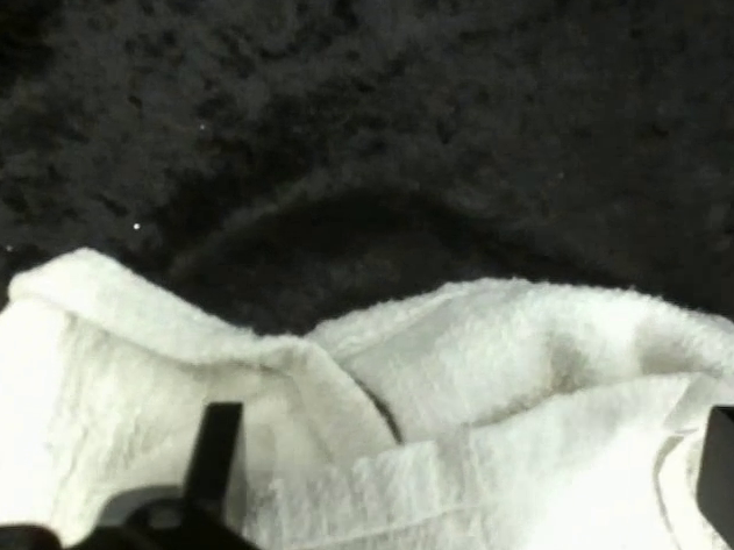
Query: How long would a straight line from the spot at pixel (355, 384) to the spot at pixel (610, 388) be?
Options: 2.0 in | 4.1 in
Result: 2.0 in
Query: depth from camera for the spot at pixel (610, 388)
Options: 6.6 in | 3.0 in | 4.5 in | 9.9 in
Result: 6.6 in
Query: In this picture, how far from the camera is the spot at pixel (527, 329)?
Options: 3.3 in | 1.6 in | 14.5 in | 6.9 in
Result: 6.9 in
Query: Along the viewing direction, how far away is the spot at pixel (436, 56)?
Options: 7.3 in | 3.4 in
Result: 7.3 in
